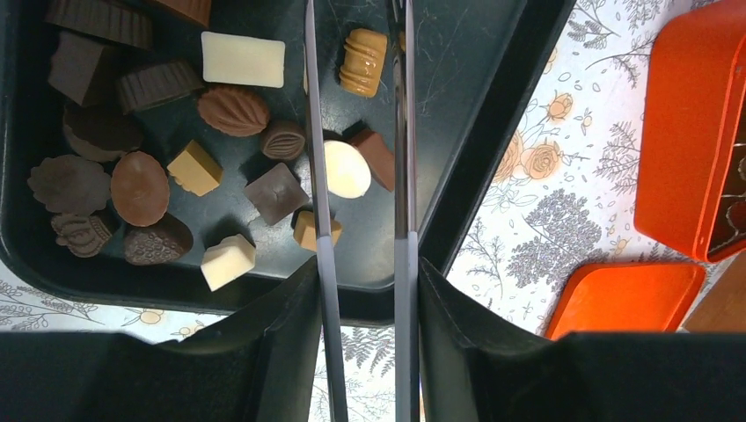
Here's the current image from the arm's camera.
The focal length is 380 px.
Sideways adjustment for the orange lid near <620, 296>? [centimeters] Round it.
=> right: 25 cm
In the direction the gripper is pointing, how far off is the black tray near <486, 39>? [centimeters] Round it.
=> 14 cm
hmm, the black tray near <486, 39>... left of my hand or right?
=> right
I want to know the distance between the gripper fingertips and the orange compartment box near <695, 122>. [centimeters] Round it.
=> 26 cm
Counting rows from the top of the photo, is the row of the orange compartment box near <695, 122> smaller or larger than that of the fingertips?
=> smaller
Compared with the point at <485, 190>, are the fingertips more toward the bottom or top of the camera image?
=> bottom
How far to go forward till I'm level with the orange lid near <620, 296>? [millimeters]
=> 96 mm
